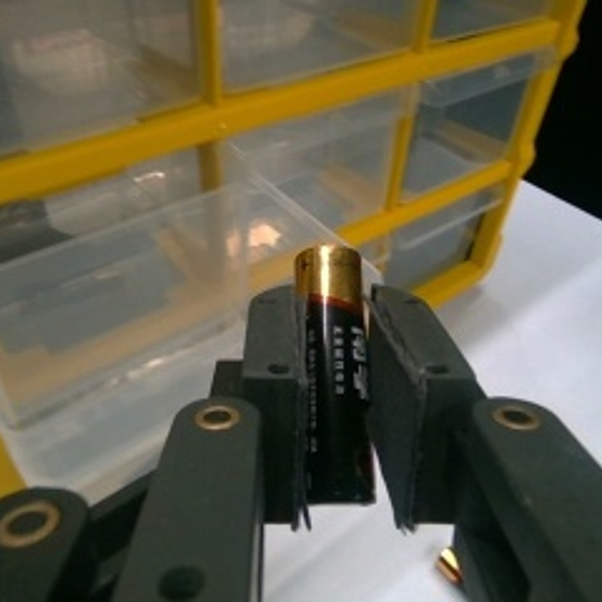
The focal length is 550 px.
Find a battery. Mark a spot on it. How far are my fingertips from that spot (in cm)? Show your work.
Where the fingertips would meet: pixel (322, 337), depth ≈ 11.4 cm
Battery: pixel (339, 472), depth ≈ 8.6 cm
Ahead = object depth - fingertip depth = 8.6 - 11.4 = -2.8 cm
Right of the fingertips ≈ 0.0 cm
Down from the fingertips ≈ 1.9 cm
Distance = √(ahead² + right² + down²) = √((-2.8)² + 0.0² + 1.9²) = 3.4 cm
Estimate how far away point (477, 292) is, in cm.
46.7
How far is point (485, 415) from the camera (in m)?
0.070
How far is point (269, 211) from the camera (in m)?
0.217
